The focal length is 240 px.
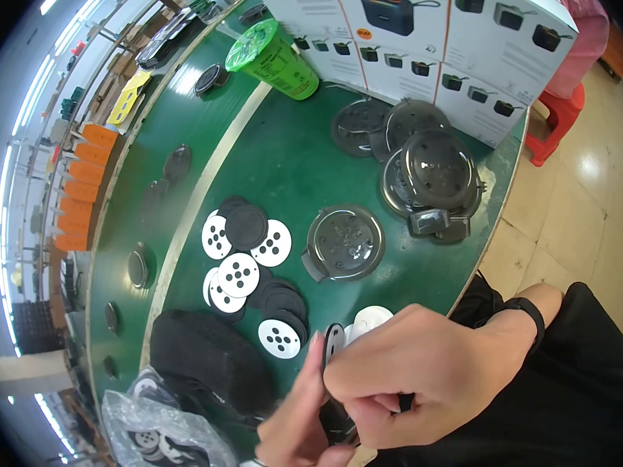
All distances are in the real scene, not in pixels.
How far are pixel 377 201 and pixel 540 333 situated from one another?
237 millimetres

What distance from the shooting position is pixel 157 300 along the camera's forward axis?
15.52 inches

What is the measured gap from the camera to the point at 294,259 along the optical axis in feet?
1.012

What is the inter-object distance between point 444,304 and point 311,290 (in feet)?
0.547

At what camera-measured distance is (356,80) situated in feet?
0.935

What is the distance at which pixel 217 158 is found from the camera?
0.370m

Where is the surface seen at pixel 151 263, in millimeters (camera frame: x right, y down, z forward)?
(-338, 60, 415)

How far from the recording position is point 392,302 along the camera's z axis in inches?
10.37

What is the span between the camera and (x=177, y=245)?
38.6 cm

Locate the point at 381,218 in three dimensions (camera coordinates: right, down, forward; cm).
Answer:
(8.4, -1.8, 27.9)

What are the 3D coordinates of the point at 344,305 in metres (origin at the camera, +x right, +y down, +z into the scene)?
(0.040, 0.088, 0.279)

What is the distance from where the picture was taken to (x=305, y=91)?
1.005 feet

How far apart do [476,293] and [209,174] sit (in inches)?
20.39

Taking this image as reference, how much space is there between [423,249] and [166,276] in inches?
17.17

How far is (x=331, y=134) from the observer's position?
0.306 metres

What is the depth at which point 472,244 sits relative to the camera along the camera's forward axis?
0.236 metres

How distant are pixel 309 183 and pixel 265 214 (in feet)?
0.242

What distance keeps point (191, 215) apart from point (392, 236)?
32.7 centimetres
